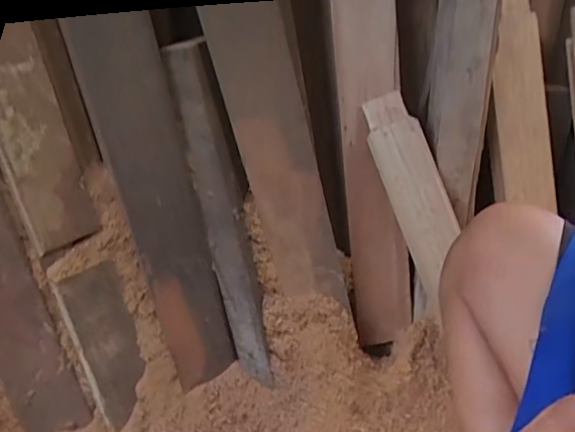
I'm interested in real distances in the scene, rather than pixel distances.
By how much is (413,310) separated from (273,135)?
478 mm

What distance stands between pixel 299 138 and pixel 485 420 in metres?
0.49

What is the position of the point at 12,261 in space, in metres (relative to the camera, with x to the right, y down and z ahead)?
(-0.394, 0.066, 0.829)

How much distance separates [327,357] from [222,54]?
567mm

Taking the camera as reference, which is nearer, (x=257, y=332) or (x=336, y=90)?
(x=336, y=90)

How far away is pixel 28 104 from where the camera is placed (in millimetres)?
757

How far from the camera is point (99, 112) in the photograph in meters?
0.79

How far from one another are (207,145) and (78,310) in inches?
12.99

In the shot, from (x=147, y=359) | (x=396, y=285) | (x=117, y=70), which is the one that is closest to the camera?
(x=117, y=70)

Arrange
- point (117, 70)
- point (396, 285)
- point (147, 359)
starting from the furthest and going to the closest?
point (396, 285), point (147, 359), point (117, 70)

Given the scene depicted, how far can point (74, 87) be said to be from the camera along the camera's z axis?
2.621 feet

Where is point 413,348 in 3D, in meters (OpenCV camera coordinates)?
(0.220, 0.232, 1.012)

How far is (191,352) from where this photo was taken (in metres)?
1.01

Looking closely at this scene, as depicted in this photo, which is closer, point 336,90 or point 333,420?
point 336,90

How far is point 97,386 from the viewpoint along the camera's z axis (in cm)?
96.7

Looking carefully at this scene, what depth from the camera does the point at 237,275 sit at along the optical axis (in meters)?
0.97

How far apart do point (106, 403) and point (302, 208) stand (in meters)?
0.47

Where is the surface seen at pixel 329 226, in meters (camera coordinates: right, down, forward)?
(0.070, 0.018, 0.964)

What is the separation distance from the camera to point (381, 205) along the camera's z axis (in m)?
0.94

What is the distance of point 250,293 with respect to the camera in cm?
99.5

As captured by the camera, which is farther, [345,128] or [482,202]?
[482,202]

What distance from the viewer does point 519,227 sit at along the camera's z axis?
0.56 meters

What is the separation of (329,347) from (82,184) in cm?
51.2
